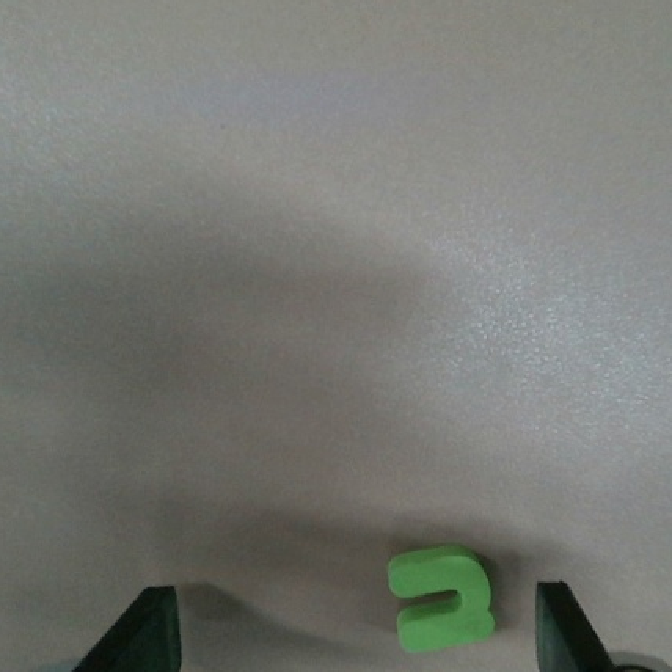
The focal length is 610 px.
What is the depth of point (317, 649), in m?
0.155
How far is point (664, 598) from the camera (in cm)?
15.9
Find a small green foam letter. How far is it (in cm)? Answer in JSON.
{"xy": [435, 625], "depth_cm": 14.9}
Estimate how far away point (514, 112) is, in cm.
14.4
